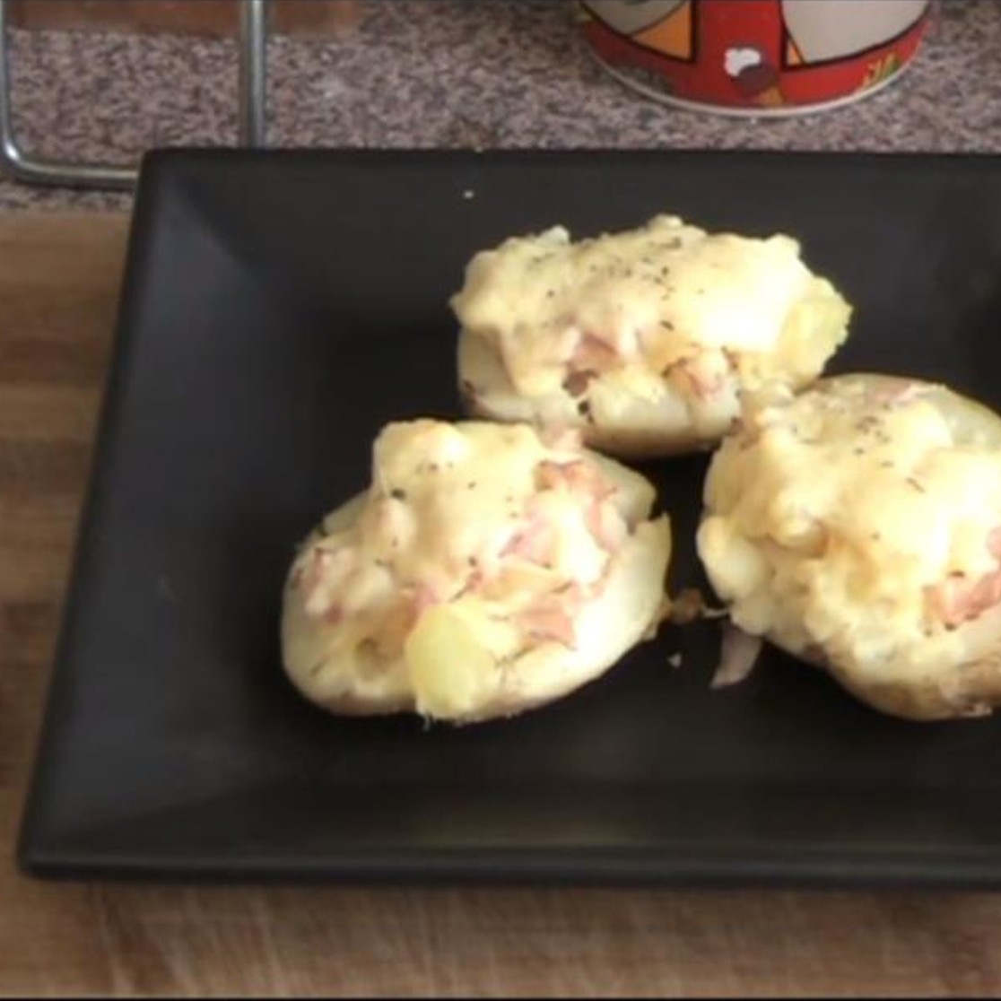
the bacon bit near <979, 592> or the surface at <573, 167> in front - the bacon bit near <979, 592>
range to the surface at <711, 657> - 734 mm
the baked potato near <640, 333> / the bacon bit near <979, 592> distance - 103 mm
direct distance the surface at <573, 167>–the surface at <711, 657> - 148 mm
viewer distance to the baked potato near <640, 333> - 751 mm
